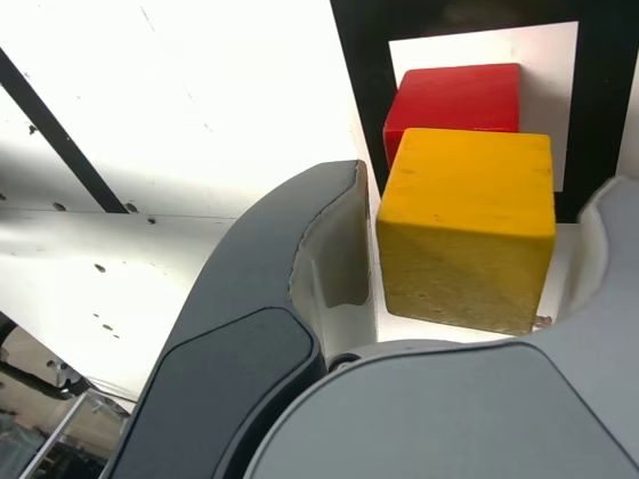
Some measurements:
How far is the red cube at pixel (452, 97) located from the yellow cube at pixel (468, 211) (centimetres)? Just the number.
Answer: 6
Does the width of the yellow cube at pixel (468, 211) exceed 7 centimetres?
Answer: no
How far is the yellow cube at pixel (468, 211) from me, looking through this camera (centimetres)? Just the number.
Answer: 10
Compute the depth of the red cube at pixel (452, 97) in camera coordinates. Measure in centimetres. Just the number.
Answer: 14
